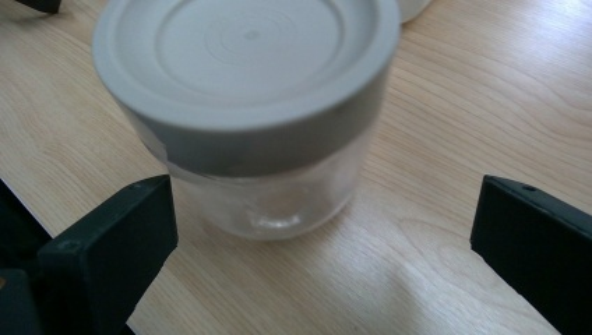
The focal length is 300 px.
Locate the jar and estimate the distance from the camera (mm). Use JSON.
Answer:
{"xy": [252, 117], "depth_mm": 60}

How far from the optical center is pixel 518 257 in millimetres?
73

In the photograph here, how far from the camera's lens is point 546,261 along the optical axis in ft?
0.218

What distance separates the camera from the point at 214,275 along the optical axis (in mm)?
130

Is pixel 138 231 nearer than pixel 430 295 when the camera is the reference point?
Yes

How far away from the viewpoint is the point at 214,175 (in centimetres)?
7.3

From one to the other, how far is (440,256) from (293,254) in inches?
2.50

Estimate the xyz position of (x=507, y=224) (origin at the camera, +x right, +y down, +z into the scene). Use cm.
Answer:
(5.3, 1.4, 7.5)

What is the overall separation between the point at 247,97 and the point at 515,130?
15.9 cm

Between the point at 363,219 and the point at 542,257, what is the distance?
0.251 ft

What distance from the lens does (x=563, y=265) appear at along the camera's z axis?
63 millimetres

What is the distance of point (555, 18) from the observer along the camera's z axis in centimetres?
20.9

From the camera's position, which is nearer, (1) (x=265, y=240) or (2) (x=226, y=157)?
(2) (x=226, y=157)

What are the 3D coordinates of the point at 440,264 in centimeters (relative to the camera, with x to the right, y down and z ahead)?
(6.2, 4.2, 12.9)

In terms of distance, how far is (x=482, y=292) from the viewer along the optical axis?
0.123 m

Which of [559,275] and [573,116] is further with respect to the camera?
[573,116]

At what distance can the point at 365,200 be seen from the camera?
145mm

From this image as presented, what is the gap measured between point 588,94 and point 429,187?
11.9cm
